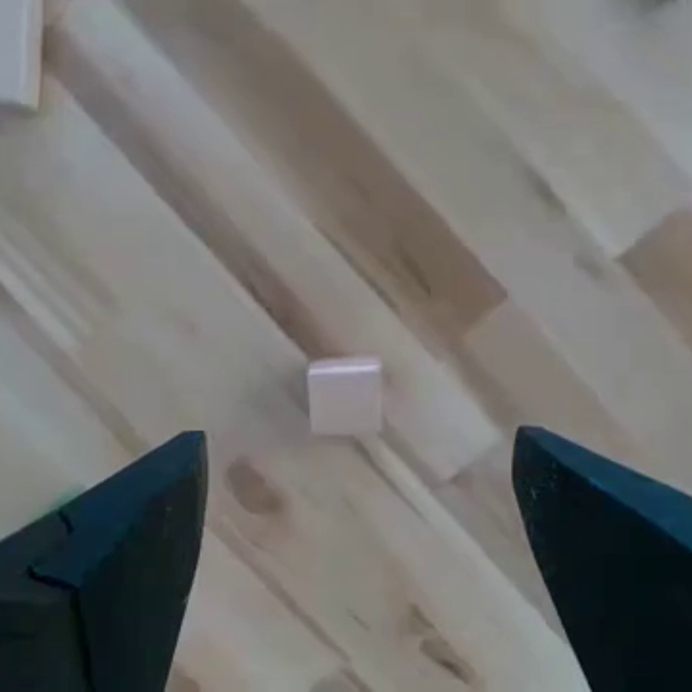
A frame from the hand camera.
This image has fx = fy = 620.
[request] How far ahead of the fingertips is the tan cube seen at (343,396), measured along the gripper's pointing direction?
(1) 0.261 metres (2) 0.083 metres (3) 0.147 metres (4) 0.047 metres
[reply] 3
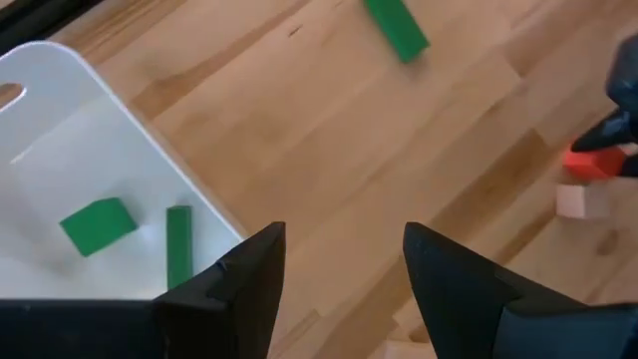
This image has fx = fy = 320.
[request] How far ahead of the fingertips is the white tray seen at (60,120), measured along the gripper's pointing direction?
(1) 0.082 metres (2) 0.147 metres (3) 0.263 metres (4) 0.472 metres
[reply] 2
